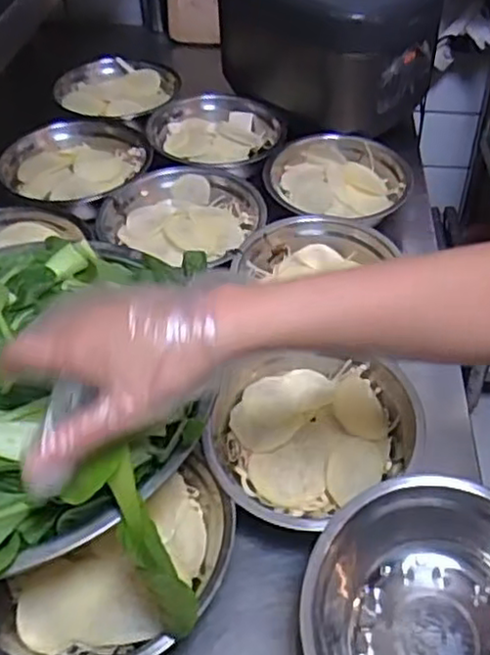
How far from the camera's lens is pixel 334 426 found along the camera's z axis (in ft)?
2.029

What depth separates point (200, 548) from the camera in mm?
581

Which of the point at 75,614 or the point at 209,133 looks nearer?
the point at 75,614

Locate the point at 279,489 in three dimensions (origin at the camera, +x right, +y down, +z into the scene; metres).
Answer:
(0.032, 0.132, 0.587)

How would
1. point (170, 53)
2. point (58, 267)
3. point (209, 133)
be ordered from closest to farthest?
point (58, 267), point (209, 133), point (170, 53)

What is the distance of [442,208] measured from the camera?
4.912ft

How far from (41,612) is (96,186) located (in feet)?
1.672

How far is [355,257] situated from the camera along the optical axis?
0.784 metres

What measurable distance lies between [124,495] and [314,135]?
604 millimetres

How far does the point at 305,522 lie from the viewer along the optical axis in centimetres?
55.7

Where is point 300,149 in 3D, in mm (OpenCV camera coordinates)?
(78, -249, 903)

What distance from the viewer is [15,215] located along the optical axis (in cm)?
83.0

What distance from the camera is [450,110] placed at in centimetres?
136.1

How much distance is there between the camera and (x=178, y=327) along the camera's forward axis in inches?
15.39

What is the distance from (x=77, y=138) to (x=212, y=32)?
47.0 cm

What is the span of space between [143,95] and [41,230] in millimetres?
342

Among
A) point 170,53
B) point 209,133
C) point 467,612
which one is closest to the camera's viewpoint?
point 467,612

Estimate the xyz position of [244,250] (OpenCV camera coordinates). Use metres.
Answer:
(0.001, -0.091, 0.767)

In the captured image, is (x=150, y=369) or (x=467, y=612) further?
(x=467, y=612)

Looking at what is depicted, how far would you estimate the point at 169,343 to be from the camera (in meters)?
0.389

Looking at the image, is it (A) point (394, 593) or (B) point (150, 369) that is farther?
(A) point (394, 593)

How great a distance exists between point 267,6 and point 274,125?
17.0 cm

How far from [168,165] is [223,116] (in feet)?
0.589
